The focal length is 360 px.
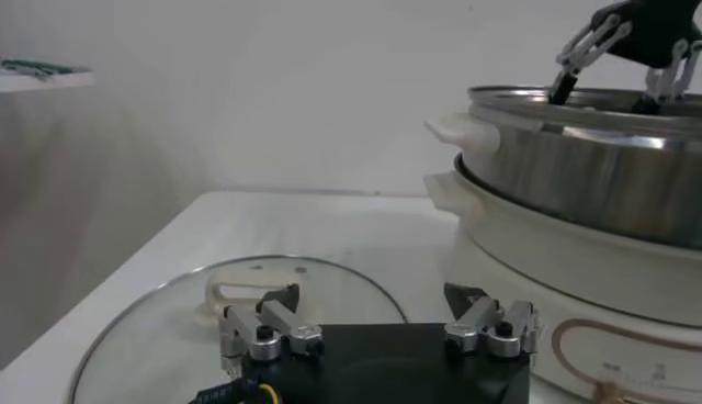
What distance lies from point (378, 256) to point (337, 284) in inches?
3.60

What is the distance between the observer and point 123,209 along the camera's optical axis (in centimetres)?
69.7

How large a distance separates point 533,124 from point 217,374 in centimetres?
30.9

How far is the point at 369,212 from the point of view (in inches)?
24.10

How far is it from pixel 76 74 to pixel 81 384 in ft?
1.34

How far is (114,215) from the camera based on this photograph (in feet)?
2.31

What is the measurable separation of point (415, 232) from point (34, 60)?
0.69 metres

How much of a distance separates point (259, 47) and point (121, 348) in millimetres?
475

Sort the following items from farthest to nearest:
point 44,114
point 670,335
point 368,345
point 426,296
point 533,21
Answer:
1. point 44,114
2. point 533,21
3. point 426,296
4. point 670,335
5. point 368,345

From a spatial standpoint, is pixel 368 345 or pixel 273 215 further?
pixel 273 215

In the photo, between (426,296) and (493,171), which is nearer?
(493,171)

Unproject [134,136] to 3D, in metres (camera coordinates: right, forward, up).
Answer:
(-0.397, 0.644, 0.124)

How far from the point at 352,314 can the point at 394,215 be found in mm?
266

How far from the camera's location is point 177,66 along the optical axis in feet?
1.97

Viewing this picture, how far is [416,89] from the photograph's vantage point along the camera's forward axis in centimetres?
61.4

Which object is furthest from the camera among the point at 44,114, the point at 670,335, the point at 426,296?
the point at 44,114

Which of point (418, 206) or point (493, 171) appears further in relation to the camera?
point (418, 206)

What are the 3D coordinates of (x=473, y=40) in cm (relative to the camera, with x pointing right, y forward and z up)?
(19.3, 58.2, 26.8)

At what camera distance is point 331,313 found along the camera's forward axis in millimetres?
368

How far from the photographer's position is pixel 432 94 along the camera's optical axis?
2.023 ft

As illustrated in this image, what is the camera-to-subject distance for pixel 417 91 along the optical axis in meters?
0.61

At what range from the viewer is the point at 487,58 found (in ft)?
1.95

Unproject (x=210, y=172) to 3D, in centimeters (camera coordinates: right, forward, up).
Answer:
(-26.9, 67.1, 6.1)
